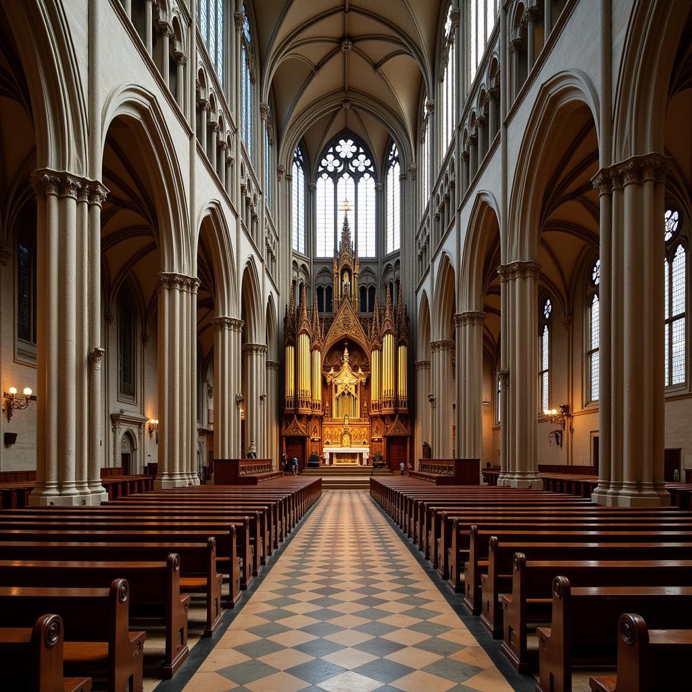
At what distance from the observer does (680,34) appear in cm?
993

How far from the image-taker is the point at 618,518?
7480mm

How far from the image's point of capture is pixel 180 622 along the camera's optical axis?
5102 millimetres

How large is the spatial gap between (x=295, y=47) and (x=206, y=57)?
13533 millimetres

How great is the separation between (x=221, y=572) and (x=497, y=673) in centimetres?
327

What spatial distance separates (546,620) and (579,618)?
4.18 ft

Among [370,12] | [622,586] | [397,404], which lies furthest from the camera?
[397,404]

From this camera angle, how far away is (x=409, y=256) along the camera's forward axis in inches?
1490

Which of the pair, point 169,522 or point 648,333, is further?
point 648,333

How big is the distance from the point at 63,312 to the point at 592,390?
20089 millimetres

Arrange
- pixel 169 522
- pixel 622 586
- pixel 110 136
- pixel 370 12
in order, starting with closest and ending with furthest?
1. pixel 622 586
2. pixel 169 522
3. pixel 110 136
4. pixel 370 12

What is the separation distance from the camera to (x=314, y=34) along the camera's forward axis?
31594 millimetres

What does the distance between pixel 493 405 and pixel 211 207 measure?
2376 cm

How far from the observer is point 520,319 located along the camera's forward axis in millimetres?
16766

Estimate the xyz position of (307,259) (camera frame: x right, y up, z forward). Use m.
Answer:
(-2.47, 5.47, 41.75)

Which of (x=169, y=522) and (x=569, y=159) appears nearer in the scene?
(x=169, y=522)

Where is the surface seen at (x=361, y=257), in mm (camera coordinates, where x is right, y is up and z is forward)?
(1016, 5685, 42094)

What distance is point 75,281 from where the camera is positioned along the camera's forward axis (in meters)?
10.4

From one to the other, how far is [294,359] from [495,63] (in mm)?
22016

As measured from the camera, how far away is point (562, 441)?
87.9 ft

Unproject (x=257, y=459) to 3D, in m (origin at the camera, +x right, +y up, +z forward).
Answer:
(-3.55, -4.55, 26.28)

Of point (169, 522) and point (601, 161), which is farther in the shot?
point (601, 161)

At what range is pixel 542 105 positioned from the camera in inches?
569
